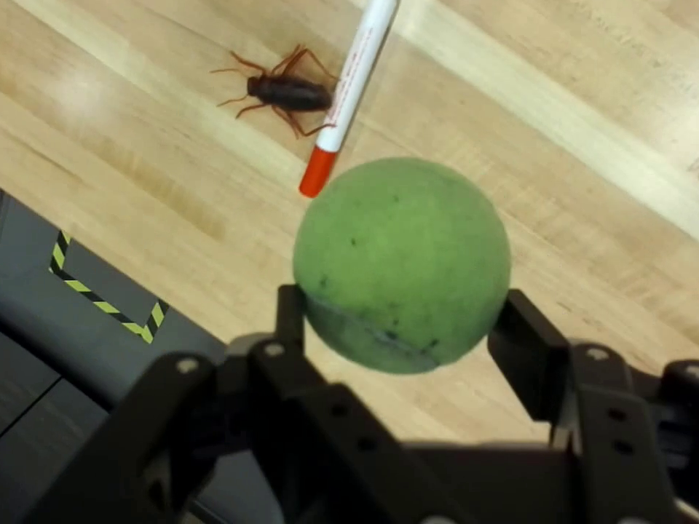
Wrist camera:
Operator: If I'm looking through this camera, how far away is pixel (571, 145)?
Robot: 0.322 metres
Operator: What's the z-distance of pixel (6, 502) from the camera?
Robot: 1.730 metres
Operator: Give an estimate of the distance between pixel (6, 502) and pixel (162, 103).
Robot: 1.940 metres
